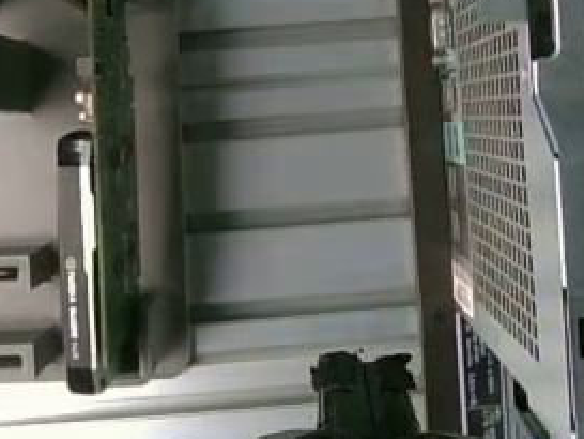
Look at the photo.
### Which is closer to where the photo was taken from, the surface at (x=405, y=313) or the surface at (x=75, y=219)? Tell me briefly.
The surface at (x=75, y=219).

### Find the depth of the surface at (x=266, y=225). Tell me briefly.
Roughly 14.7 inches.

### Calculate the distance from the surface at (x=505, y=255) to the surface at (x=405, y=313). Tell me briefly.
Approximately 4.7 inches.

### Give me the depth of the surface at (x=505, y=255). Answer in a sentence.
It's roughly 10.3 inches from the lens.

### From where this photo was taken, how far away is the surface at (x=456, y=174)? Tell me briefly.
Depth: 13.0 inches.

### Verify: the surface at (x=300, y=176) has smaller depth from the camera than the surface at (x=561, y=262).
no

